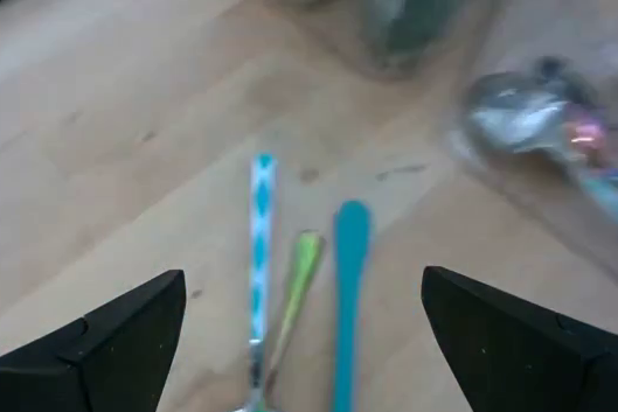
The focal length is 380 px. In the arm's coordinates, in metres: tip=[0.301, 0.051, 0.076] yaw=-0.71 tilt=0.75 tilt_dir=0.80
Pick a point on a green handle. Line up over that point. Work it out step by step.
Green handle: pixel (296, 281)
Going straight down, the gripper lands at: (278, 318)
Offset right in the image ≈ 0.009 m
Offset up in the image ≈ 0.018 m
Image right, in the arm's axes = (cos(yaw), sin(yaw)) = (cos(-0.71), sin(-0.71)) = (0.758, -0.652)
Image up, in the arm's axes = (-sin(yaw), cos(yaw)) = (0.652, 0.758)
Move = offset right × image right + offset up × image up = 0.009 × (0.758, -0.652) + 0.018 × (0.652, 0.758) = (0.019, 0.008) m
Goal = tip + move = (0.301, 0.051) + (0.019, 0.008) = (0.320, 0.059) m
Distance to move = √(0.019² + 0.008²) = 0.021 m
Already lined up (within 0.02 m)? 0.021 ≥ 0.02, so no
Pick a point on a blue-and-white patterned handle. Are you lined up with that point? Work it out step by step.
Blue-and-white patterned handle: pixel (261, 232)
Going straight down, the gripper lands at: (278, 318)
Offset right in the image ≈ -0.009 m
Offset up in the image ≈ 0.044 m
Image right, in the arm's axes = (cos(yaw), sin(yaw)) = (cos(-0.71), sin(-0.71)) = (0.758, -0.652)
Image up, in the arm's axes = (-sin(yaw), cos(yaw)) = (0.652, 0.758)
Move = offset right × image right + offset up × image up = -0.009 × (0.758, -0.652) + 0.044 × (0.652, 0.758) = (0.022, 0.039) m
Goal = tip + move = (0.301, 0.051) + (0.022, 0.039) = (0.323, 0.090) m
Distance to move = √(0.022² + 0.039²) = 0.045 m
Lined up (within 0.02 m)? 0.045 ≥ 0.02, so no
